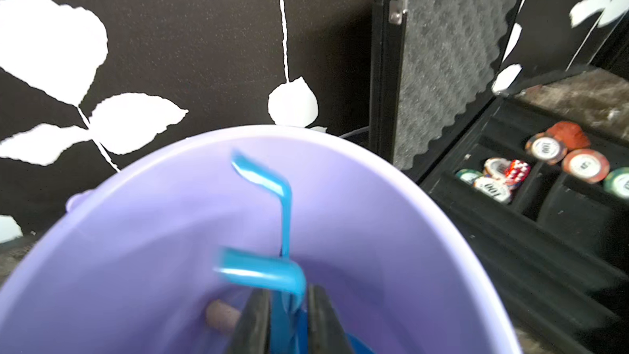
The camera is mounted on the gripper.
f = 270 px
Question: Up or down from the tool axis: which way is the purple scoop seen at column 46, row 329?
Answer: down

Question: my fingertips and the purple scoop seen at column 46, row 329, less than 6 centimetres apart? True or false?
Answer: false

